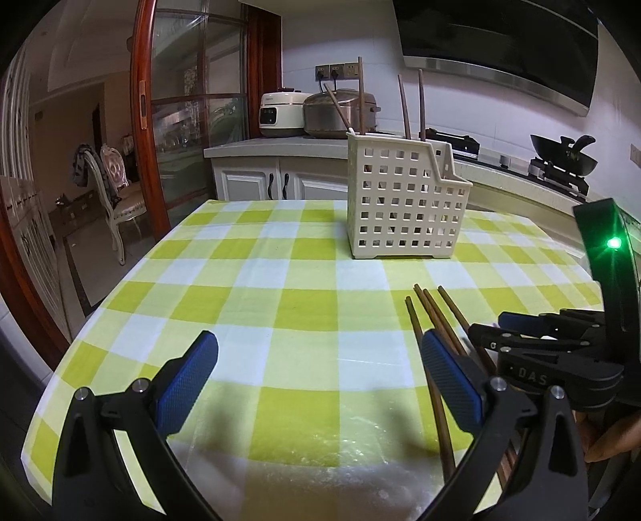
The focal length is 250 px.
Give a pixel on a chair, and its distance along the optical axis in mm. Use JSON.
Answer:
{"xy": [130, 206], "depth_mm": 1556}

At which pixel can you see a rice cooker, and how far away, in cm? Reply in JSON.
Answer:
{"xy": [281, 114], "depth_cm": 94.4}

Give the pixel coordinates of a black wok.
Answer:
(565, 154)

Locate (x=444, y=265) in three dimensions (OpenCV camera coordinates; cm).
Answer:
(16.1, 0.2, 29.1)

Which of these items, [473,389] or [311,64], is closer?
[473,389]

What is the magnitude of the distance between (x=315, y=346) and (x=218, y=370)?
0.269ft

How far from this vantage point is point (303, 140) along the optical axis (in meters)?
0.82

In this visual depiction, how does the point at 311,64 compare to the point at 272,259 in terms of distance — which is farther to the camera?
the point at 311,64

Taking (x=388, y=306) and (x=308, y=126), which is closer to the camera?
(x=388, y=306)

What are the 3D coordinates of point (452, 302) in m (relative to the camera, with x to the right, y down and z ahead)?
(0.138, 0.040, 0.229)

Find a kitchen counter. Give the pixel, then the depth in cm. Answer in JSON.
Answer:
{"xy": [281, 144], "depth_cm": 73.5}

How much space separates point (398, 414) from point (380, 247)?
0.20 metres

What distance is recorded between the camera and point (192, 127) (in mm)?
956

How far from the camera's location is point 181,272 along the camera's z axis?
11.17 inches

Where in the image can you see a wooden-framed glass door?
(180, 120)

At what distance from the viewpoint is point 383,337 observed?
201 mm

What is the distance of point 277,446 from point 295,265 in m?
0.21

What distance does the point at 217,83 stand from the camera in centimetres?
96.1

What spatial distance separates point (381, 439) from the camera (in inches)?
4.95

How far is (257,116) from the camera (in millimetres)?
1217

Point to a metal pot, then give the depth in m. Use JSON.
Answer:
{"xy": [322, 119], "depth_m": 0.815}

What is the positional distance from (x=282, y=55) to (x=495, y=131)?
1.23m

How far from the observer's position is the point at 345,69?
0.97 meters
